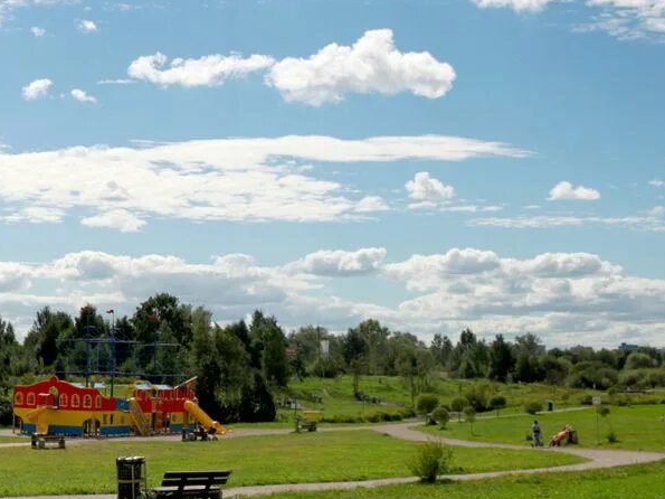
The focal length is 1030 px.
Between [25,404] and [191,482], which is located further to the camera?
[25,404]

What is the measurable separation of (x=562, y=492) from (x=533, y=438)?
3188cm

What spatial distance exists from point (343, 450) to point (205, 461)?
1063cm

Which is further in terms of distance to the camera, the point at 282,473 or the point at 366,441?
the point at 366,441

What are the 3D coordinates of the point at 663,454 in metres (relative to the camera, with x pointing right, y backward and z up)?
(14.41, -44.25, -8.93)

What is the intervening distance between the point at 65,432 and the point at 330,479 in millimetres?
51091

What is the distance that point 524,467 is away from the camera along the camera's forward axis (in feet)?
127

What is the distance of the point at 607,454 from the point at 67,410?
46828 millimetres

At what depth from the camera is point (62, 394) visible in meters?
79.9

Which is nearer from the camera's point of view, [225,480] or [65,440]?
[225,480]

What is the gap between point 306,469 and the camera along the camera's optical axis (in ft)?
122

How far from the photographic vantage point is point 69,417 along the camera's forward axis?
79.4m

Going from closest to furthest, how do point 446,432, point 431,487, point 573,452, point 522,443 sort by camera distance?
1. point 431,487
2. point 573,452
3. point 522,443
4. point 446,432

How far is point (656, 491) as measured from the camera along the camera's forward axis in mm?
25552

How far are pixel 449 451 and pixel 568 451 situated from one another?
1677 centimetres

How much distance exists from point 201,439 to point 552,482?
148 feet

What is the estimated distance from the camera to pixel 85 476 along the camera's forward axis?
34.9m

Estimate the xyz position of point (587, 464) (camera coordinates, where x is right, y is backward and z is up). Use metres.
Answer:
(9.93, -39.67, -8.38)

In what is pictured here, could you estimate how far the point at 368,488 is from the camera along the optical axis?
1153 inches

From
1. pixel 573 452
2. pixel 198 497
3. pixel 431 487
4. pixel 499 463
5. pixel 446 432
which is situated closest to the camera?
pixel 198 497

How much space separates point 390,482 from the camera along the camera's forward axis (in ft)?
104

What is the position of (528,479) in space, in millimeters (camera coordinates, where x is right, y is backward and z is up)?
(6058, -31596, -7117)

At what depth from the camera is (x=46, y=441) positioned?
62.1m
